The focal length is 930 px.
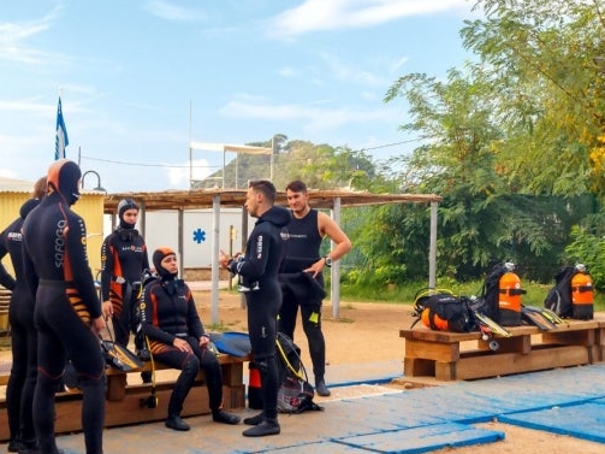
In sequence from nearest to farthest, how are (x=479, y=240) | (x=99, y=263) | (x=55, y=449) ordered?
1. (x=55, y=449)
2. (x=99, y=263)
3. (x=479, y=240)

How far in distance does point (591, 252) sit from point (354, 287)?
6464 millimetres

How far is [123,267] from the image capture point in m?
8.07

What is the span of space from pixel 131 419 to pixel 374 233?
1977 cm

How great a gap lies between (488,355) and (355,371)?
128cm

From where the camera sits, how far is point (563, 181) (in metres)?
17.1

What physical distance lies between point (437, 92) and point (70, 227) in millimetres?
24443

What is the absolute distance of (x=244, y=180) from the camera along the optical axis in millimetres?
63574

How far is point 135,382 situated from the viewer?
7.51 meters

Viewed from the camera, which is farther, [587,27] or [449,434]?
[587,27]

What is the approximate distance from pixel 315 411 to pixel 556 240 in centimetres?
1838

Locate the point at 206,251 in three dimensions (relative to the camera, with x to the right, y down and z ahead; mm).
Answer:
(-3314, 829, 31991)

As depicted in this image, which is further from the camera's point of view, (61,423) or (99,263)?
(99,263)

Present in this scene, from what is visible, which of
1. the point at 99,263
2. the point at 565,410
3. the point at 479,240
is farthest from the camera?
the point at 479,240

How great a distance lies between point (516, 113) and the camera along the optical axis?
701 inches

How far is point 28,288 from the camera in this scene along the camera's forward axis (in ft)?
17.4

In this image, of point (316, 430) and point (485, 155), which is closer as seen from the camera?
point (316, 430)

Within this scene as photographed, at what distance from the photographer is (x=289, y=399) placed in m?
6.86

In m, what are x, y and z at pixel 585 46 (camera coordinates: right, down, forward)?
(4.95, -3.17, 16.56)

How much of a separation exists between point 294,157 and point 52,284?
67.8 m

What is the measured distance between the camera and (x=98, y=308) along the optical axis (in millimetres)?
4914

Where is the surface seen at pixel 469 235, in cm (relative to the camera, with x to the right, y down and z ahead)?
(433, 21, 2444)

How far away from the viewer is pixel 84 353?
491cm
